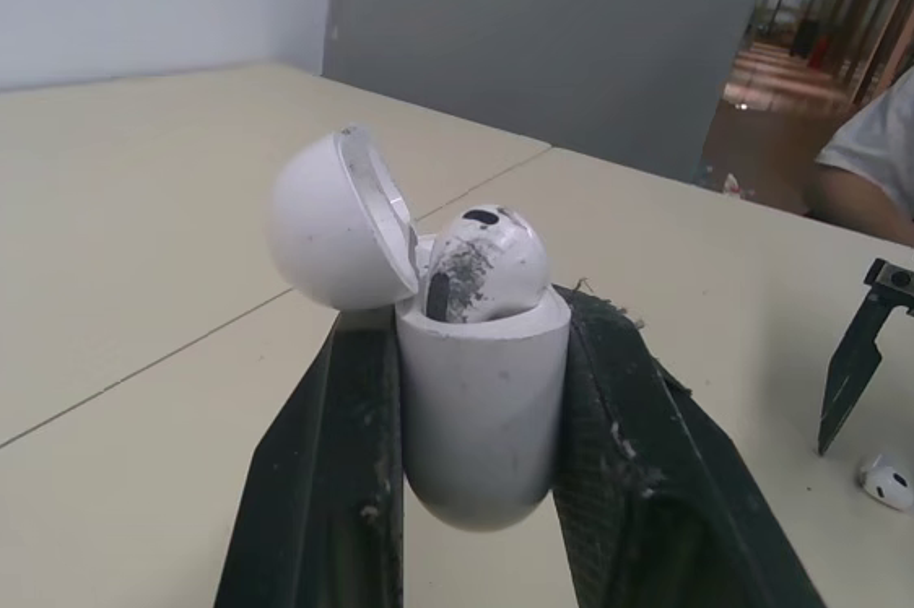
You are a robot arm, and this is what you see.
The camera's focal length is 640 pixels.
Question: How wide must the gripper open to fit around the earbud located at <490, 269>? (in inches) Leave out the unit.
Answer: 0.5

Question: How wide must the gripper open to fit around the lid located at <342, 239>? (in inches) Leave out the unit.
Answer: 0.6

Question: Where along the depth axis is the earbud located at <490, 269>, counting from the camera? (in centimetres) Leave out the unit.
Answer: 7.2

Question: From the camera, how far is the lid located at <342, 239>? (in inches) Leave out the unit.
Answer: 2.7

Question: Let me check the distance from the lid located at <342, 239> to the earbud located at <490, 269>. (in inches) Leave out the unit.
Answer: 0.7

